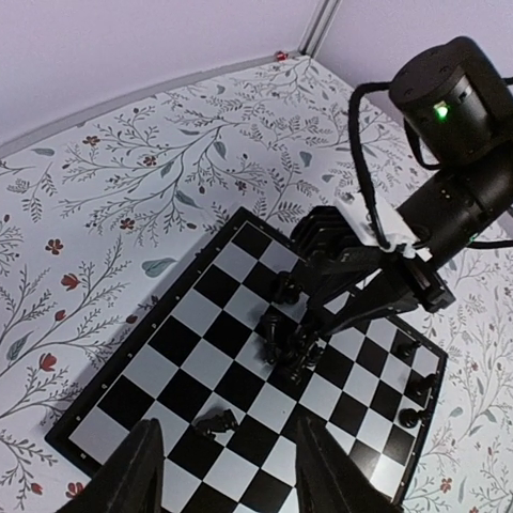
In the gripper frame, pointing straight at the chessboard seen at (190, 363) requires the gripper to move down.
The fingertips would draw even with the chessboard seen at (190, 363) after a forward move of 15 cm.
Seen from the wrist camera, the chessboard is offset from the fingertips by 3 cm left.
